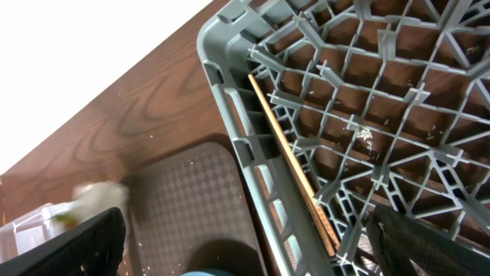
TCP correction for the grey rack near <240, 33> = 4 mm to the left, 60 mm up.
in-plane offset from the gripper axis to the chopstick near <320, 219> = 90 mm to the right, 139 mm down.
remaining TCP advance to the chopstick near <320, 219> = 154 mm.
